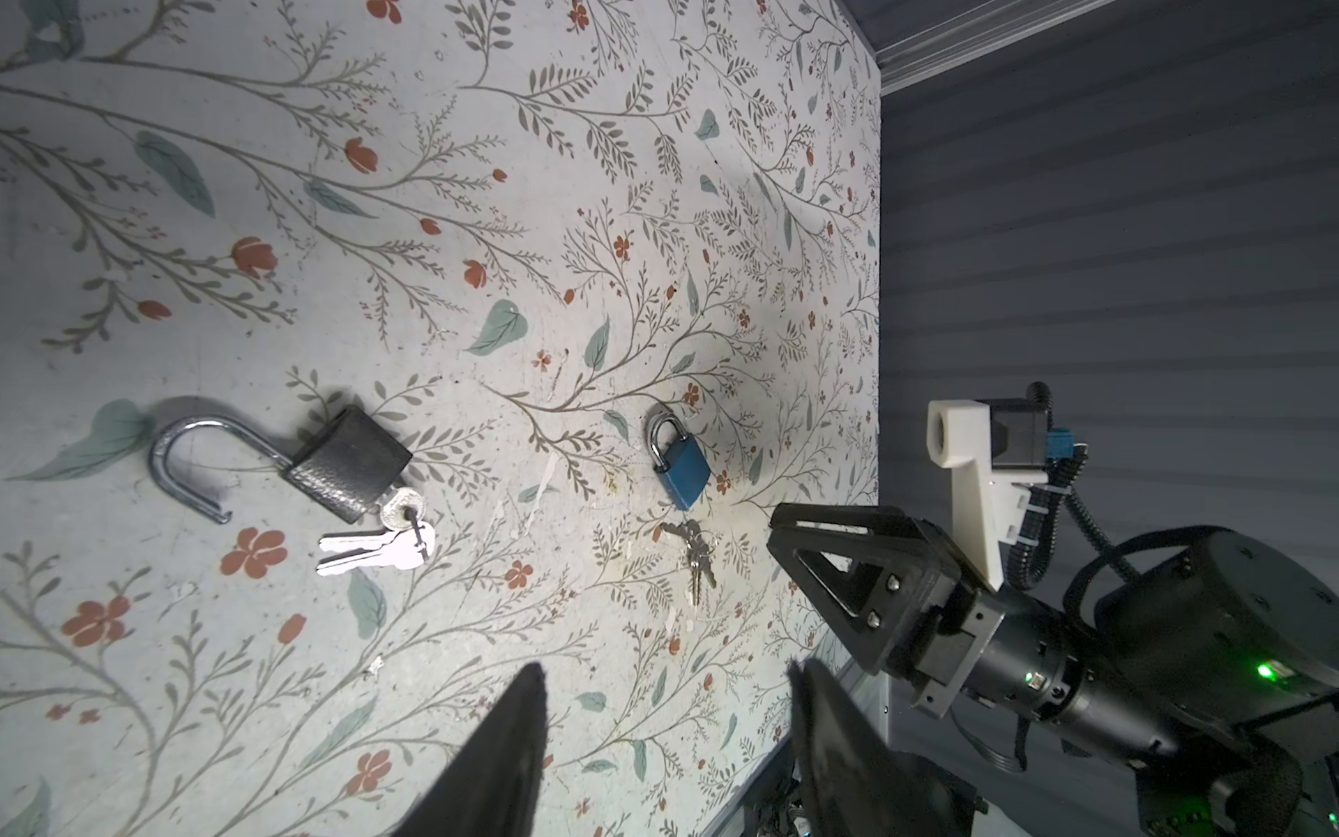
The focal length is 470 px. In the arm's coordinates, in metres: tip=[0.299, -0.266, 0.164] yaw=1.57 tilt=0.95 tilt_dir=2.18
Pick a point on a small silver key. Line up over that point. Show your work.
Small silver key: pixel (397, 550)
Where the gripper would land: (388, 558)
Error right in the picture ≈ 0.004 m
Error up in the picture ≈ 0.002 m
Picture right, in the arm's axes = (cos(yaw), sin(yaw)) = (cos(1.57), sin(1.57)) = (0.001, 1.000)
Picture up, in the arm's axes = (-sin(yaw), cos(yaw)) = (-1.000, 0.001)
Move = error right * picture right + error up * picture up = 0.004 * (0.001, 1.000) + 0.002 * (-1.000, 0.001) = (-0.002, 0.004) m
Target = tip + move = (0.299, -0.266) + (-0.002, 0.004) = (0.297, -0.262) m
Distance to move = sqrt((-0.002)^2 + 0.004^2) = 0.004 m
Lined up to begin with (within 0.02 m)? 0.004 < 0.02, so yes
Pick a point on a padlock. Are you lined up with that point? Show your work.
Padlock: pixel (681, 466)
Where the gripper would land: (388, 558)
Error right in the picture ≈ 0.168 m
Error up in the picture ≈ 0.026 m
Picture right, in the arm's axes = (cos(yaw), sin(yaw)) = (cos(1.57), sin(1.57)) = (0.001, 1.000)
Picture up, in the arm's axes = (-sin(yaw), cos(yaw)) = (-1.000, 0.001)
Move = error right * picture right + error up * picture up = 0.168 * (0.001, 1.000) + 0.026 * (-1.000, 0.001) = (-0.026, 0.168) m
Target = tip + move = (0.299, -0.266) + (-0.026, 0.168) = (0.273, -0.098) m
Distance to move = sqrt((-0.026)^2 + 0.168^2) = 0.170 m
Lined up (within 0.02 m)? 0.170 >= 0.02, so no
